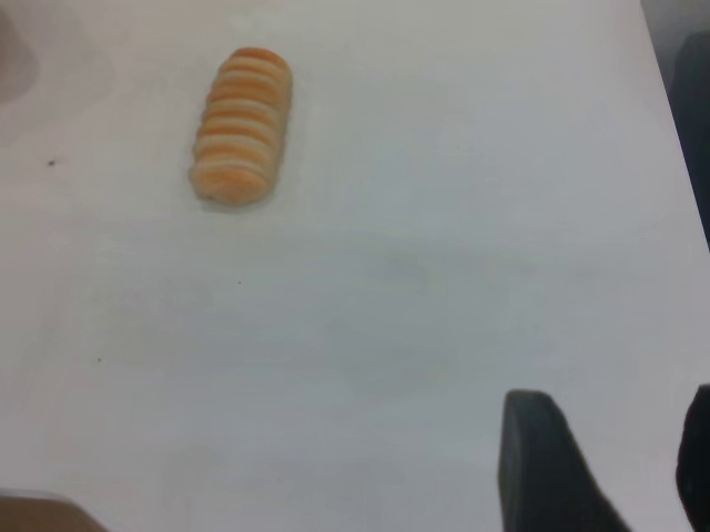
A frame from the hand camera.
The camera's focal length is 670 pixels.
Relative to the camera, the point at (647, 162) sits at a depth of 58 cm.
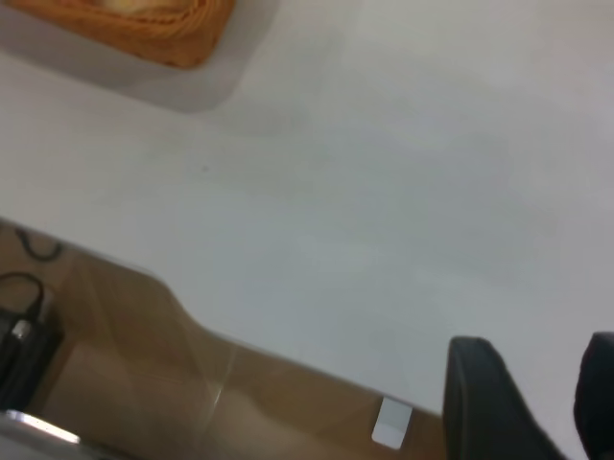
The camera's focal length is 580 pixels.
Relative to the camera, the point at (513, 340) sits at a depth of 41 cm.
